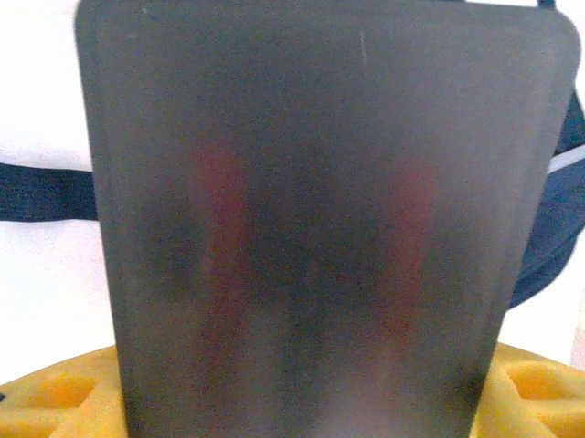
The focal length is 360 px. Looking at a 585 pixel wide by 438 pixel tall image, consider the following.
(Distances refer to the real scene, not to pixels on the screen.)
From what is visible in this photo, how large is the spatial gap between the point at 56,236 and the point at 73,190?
0.080 ft

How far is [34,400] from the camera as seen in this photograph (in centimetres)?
6.1

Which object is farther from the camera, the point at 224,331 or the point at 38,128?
the point at 38,128

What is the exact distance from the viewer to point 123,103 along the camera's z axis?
4.7 centimetres

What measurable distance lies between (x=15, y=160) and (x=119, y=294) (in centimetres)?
14.9

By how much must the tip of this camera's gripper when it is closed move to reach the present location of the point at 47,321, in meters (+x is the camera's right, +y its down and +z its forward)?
(-0.122, 0.016, 0.081)

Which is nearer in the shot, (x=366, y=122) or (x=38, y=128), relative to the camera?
(x=366, y=122)

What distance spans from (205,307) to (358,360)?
27 millimetres

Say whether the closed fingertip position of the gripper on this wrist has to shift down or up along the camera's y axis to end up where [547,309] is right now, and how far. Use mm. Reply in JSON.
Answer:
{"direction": "down", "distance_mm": 96}

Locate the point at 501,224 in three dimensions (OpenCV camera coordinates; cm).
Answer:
(3.3, 0.1, 5.6)

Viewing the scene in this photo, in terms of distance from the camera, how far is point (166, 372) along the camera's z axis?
6.0cm

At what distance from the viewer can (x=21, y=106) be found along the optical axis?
16.1 centimetres

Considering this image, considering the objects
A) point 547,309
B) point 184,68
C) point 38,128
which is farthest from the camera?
point 547,309

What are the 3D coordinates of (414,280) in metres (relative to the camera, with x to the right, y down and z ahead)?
(0.019, 0.010, 0.057)

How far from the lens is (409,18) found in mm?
45

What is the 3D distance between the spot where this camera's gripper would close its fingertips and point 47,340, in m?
0.15

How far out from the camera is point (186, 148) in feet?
0.16

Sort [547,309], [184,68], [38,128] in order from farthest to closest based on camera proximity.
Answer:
[547,309] > [38,128] > [184,68]

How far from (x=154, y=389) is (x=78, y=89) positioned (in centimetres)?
16.4

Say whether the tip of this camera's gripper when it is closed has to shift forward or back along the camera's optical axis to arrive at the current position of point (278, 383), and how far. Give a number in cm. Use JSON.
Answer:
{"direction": "back", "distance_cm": 3.2}

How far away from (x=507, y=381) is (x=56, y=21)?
0.22 m

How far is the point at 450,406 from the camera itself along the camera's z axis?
2.44 inches

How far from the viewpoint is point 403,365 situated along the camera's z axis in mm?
61

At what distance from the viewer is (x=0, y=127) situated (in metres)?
0.16

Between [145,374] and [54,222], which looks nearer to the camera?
[145,374]

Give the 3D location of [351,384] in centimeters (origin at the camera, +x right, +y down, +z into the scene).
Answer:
(1.0, 2.9, 6.2)

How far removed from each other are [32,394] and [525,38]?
0.10 metres
